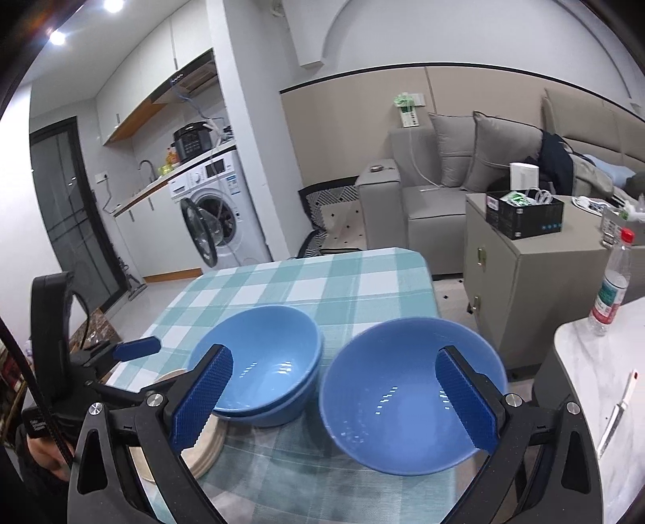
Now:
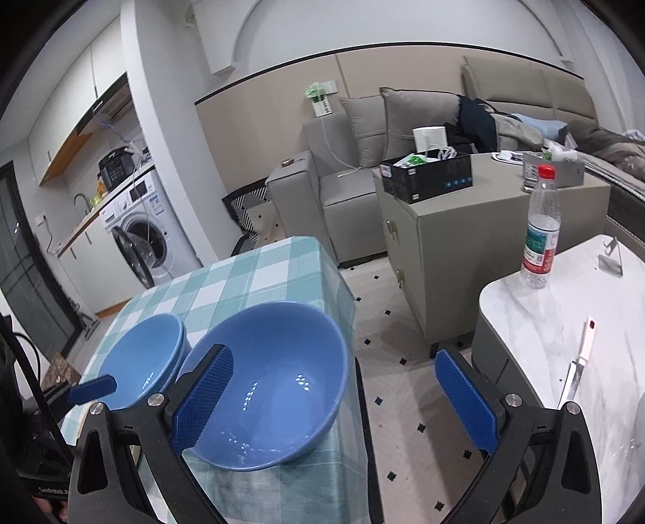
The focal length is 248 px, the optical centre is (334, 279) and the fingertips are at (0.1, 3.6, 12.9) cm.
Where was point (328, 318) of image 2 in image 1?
[486, 340]
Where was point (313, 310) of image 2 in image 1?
[469, 332]
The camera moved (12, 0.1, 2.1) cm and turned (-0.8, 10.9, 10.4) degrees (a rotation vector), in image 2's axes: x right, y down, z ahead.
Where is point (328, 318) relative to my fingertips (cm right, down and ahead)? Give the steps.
In image 1: (486, 340)
Lens distortion: too large to triangulate
Estimated depth ≈ 20.9 cm
Right of the camera = (x - centre x) × depth / focal length = (328 - 334) × 20.9 / 248 = -0.5 cm
Down from the camera = (y - centre y) × depth / focal length = (318 - 279) × 20.9 / 248 = 3.3 cm
Offset = (right, down, depth) - fingertips = (-0.5, 3.3, 20.9) - (0.1, 3.6, 12.9) = (-0.6, -0.3, 8.0) cm
Would closing now pinch that exact spot? no
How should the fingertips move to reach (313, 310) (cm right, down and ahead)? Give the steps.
In image 1: (469, 332)
Lens distortion: too large to triangulate
Estimated depth ≈ 22.4 cm
Right of the camera = (x - centre x) × depth / focal length = (313 - 334) × 22.4 / 248 = -1.9 cm
Down from the camera = (y - centre y) × depth / focal length = (310 - 279) × 22.4 / 248 = 2.8 cm
Offset = (right, down, depth) - fingertips = (-1.9, 2.8, 22.4) - (0.1, 3.6, 12.9) = (-2.0, -0.8, 9.5) cm
Would closing now pinch that exact spot? no
